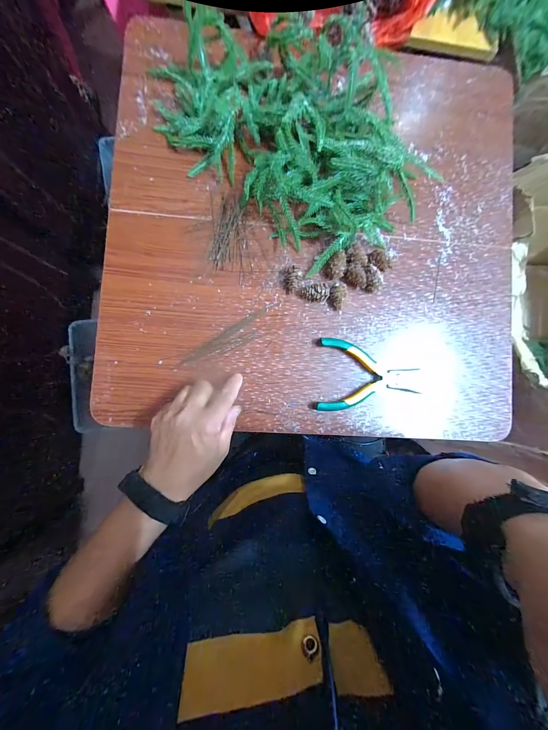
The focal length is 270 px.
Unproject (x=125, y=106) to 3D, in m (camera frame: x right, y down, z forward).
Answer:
(-0.205, -0.358, 0.377)

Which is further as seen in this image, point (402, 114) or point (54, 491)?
point (54, 491)

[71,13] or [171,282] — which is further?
[71,13]

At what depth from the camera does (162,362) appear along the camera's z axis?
0.359m

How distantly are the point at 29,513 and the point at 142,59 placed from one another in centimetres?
88.2

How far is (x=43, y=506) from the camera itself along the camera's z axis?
65.3cm

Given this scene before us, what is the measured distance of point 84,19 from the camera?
2.679 feet

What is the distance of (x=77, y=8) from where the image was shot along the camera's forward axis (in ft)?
2.601

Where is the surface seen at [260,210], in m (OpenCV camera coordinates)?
(-0.017, -0.205, 0.363)

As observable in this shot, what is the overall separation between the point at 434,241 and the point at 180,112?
0.403 metres

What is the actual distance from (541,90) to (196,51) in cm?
60.6

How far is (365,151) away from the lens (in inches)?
12.91

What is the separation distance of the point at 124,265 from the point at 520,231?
1.982ft

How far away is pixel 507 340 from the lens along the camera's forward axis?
1.298 feet

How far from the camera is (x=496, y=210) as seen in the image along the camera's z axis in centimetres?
41.2

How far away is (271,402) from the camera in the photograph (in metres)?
0.369

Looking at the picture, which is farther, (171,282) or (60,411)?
(60,411)

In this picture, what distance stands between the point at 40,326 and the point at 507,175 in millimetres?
957

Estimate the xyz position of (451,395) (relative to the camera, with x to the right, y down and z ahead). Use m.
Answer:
(0.259, 0.045, 0.398)

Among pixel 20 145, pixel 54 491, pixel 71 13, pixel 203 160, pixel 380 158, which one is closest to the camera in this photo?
pixel 380 158

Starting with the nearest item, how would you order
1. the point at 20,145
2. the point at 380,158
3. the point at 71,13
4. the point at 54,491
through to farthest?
1. the point at 380,158
2. the point at 20,145
3. the point at 54,491
4. the point at 71,13

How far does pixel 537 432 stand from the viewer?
449mm

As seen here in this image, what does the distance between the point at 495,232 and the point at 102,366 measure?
0.594 meters
